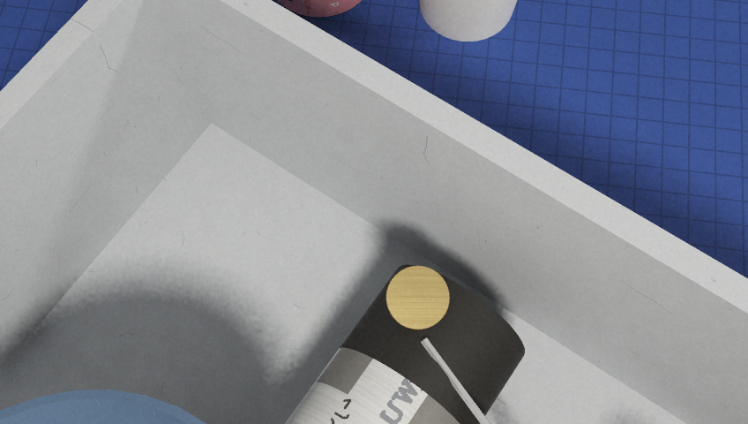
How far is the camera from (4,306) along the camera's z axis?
0.39 metres

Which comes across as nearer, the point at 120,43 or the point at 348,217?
the point at 120,43

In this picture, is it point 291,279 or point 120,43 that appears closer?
point 120,43

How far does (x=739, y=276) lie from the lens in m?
0.30

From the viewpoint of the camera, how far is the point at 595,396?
0.40 metres

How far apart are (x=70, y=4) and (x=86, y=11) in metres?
0.16

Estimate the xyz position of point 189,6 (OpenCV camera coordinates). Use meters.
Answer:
(-0.068, -0.076, 0.363)

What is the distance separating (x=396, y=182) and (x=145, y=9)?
113mm

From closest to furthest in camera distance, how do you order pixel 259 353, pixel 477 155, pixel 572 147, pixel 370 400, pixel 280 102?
1. pixel 477 155
2. pixel 370 400
3. pixel 280 102
4. pixel 259 353
5. pixel 572 147

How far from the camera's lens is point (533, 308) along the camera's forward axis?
1.306ft

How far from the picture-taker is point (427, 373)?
0.35 m

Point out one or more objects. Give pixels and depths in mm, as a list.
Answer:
- coin [417, 297]: 352 mm

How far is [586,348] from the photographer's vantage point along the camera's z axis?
398 millimetres

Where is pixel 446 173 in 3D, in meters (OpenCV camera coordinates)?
(0.026, -0.013, 0.344)

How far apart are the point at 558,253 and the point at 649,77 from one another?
6.40 inches

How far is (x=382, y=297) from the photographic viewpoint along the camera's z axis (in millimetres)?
373

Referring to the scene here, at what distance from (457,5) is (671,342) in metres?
0.18

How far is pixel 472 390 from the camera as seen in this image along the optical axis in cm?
35.3
